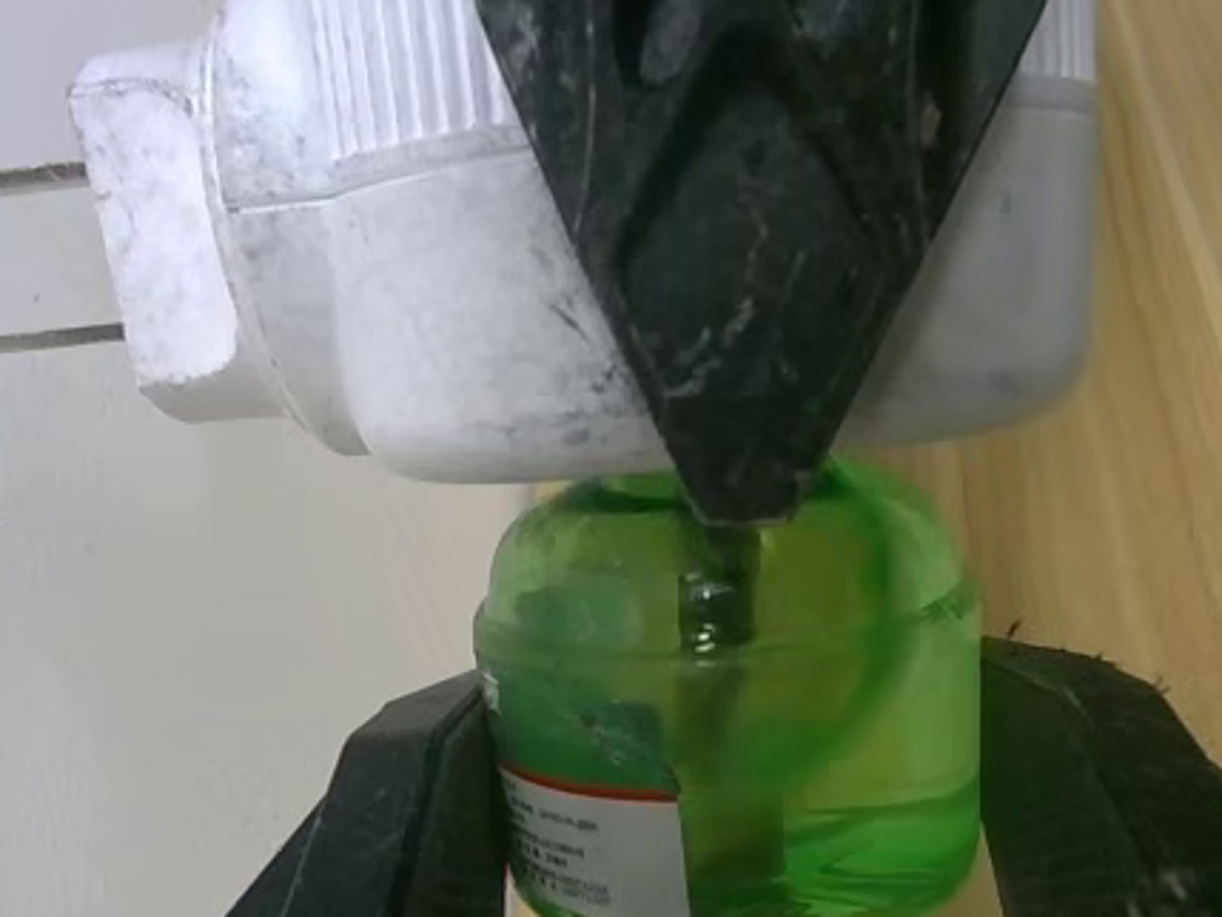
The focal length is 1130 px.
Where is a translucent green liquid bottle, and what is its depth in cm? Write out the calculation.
Position in the image: (733, 707)
Opposite edges: (495, 731), (976, 704)
Size in pixels = √((976 − 495)² + (731 − 704)²) = 482 px
Real size ≈ 3.7 cm
Distance from the camera = focal length × real size ÷ size in pixels = 1130 × 3.7 ÷ 482 = 8.7 cm
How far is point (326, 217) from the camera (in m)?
0.068
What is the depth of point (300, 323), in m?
0.071
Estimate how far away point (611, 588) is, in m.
0.081
